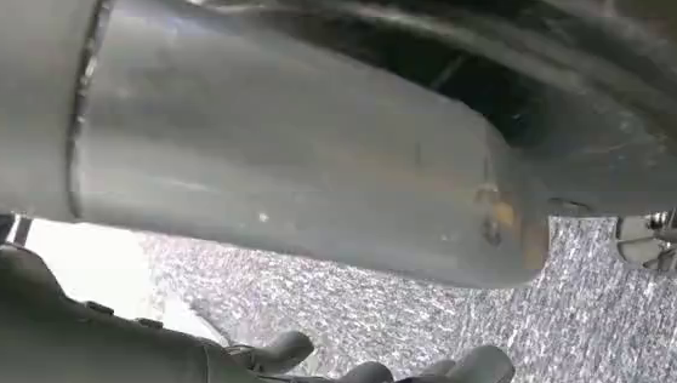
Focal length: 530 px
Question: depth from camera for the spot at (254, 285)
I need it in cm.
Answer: Around 72.2 cm.

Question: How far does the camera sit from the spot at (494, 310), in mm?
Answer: About 475 mm.

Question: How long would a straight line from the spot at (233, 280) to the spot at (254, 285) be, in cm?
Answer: They're about 4.8 cm apart.

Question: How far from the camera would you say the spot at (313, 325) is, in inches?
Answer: Its depth is about 24.8 in.

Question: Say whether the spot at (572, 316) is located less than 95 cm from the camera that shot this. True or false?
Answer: true

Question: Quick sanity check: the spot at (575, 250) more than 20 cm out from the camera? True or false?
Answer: true

